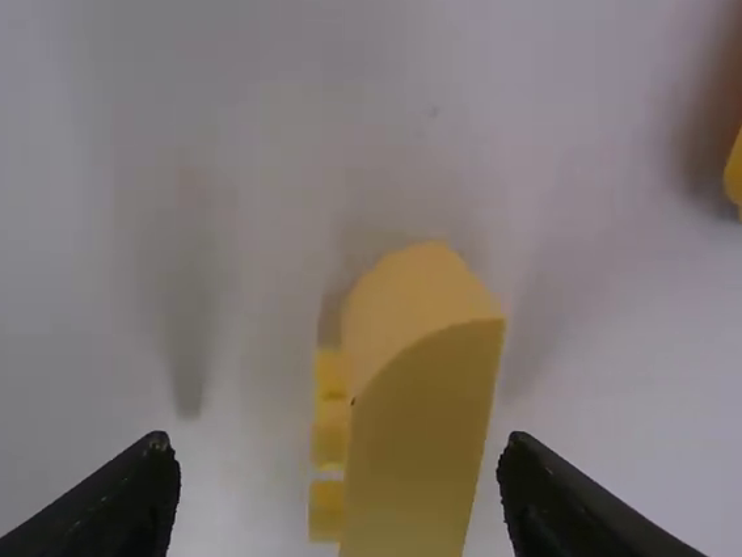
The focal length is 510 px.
[request] Image-space vertical direction needed to move the yellow curved block located at (422, 324) onto the pale yellow block located at (332, 513): up or down?
[reply] Down
[request] Is the yellow curved block located at (422, 324) hovering to the left of the claw? (Y/N)
[reply] N
